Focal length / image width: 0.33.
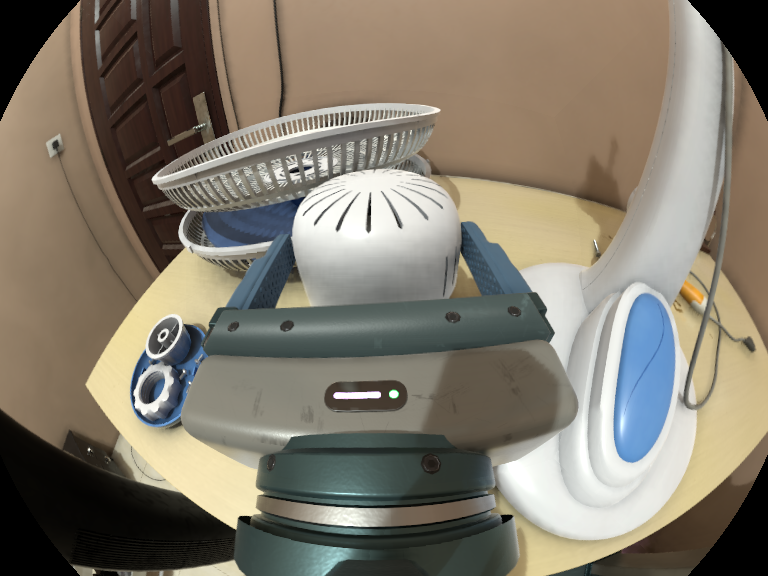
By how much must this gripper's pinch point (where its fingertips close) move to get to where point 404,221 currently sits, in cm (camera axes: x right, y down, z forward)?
(1.5, 0.3, -5.4)

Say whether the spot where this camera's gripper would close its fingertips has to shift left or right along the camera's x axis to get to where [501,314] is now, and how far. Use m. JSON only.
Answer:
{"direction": "right", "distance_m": 0.042}

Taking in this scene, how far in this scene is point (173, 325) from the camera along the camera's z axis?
0.188 meters

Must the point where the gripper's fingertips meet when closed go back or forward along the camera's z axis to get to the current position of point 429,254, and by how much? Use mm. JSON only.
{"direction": "back", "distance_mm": 49}

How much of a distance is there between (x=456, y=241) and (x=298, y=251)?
0.081 m

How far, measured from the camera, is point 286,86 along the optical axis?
36.5 cm

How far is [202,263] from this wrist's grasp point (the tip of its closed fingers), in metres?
0.283

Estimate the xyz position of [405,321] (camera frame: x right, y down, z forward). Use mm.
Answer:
(6, 10, 72)

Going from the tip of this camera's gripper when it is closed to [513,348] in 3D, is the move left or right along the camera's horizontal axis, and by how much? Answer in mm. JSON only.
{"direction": "right", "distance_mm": 41}

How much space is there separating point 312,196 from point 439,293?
8.7 cm

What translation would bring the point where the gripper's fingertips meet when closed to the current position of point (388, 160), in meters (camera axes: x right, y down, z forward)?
(0.009, -0.075, 0.033)

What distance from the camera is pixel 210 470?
0.378 feet

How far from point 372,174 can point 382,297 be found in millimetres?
73

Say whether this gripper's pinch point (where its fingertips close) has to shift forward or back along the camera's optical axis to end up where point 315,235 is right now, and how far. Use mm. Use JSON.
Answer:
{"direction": "back", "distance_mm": 49}

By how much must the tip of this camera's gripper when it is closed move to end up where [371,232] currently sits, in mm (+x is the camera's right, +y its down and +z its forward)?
(0, 8, -56)

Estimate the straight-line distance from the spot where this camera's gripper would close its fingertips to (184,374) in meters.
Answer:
0.202

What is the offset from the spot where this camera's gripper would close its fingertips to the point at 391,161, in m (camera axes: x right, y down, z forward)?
(0.012, -0.075, 0.034)

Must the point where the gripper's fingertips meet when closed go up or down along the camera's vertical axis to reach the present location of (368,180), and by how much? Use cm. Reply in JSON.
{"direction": "up", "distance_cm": 2.7}

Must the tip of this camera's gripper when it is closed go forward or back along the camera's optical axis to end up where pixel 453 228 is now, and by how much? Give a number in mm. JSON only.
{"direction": "back", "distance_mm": 40}

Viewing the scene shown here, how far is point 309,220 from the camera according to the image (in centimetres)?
11.5
